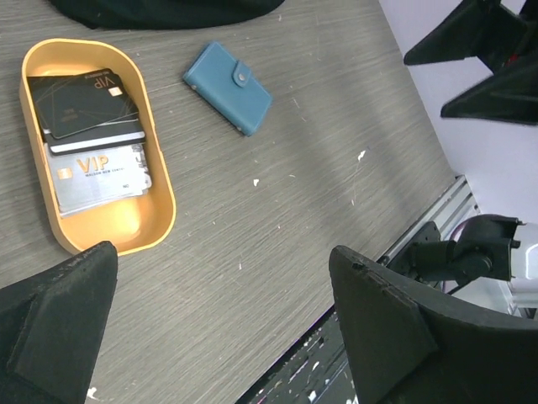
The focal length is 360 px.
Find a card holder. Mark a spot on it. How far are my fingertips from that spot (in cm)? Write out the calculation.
Where the fingertips would meet: at (221, 247), depth ≈ 14.9 cm
Card holder: at (218, 76), depth ≈ 42.3 cm
Forward = object depth - fingertip depth = 42.3 - 14.9 = 27.4 cm
Right of the fingertips ≈ -0.8 cm
Down from the fingertips ≈ -16.7 cm
Straight-line distance = √(forward² + right² + down²) = √(27.4² + (-0.8)² + (-16.7)²) = 32.1 cm
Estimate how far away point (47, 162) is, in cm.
29.2
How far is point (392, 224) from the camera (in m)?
0.594
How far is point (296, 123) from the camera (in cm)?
51.2
